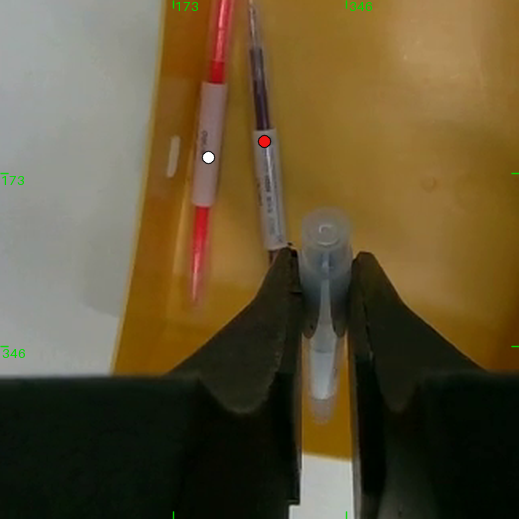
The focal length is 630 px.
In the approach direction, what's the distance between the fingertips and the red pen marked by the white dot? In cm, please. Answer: About 8.2 cm
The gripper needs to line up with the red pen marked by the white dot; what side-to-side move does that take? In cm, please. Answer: Left by 4.6 cm
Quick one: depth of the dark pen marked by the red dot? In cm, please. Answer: About 23.9 cm
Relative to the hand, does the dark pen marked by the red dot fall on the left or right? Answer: Left
